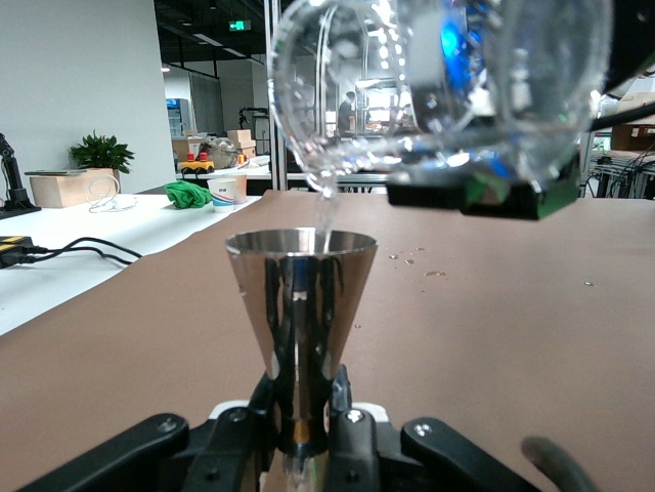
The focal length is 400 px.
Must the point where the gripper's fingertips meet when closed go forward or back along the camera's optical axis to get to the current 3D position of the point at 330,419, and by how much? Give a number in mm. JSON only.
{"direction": "back", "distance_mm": 42}

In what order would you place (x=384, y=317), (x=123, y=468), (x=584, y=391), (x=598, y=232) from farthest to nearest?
(x=598, y=232) → (x=384, y=317) → (x=584, y=391) → (x=123, y=468)

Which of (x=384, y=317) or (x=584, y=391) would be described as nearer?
(x=584, y=391)

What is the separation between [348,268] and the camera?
0.103 m

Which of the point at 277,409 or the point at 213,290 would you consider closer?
the point at 277,409

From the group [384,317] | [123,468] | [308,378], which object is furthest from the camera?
[384,317]

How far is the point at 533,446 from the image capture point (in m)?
0.268

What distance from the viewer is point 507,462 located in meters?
0.255

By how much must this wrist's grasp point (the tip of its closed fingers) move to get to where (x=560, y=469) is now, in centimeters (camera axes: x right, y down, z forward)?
(15.6, 7.7, 8.5)

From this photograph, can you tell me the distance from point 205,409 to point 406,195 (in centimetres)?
24.9

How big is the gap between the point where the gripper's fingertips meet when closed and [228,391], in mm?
189

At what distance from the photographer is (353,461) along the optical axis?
91 millimetres

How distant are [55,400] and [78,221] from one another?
0.796 meters

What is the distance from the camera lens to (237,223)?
91.2 cm

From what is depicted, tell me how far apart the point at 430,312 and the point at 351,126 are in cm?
38.5

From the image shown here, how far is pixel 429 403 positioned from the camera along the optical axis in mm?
311

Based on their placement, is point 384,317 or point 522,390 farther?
point 384,317

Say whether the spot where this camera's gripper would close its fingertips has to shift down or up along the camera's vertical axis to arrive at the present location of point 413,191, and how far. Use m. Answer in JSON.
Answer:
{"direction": "up", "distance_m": 0.084}

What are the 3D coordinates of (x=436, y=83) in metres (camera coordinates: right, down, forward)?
(0.030, -0.048, 0.114)

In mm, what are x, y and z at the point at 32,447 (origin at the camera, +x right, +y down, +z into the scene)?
(-206, 136, 272)

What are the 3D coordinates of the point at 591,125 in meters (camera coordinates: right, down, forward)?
(0.142, -0.068, 0.214)

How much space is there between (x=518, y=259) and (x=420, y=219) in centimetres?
31.1

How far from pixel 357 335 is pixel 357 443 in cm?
31.7

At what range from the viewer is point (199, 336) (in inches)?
16.43

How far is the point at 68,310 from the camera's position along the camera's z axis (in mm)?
481

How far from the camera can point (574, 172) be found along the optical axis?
5.85 inches

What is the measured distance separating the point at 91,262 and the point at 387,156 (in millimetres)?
703
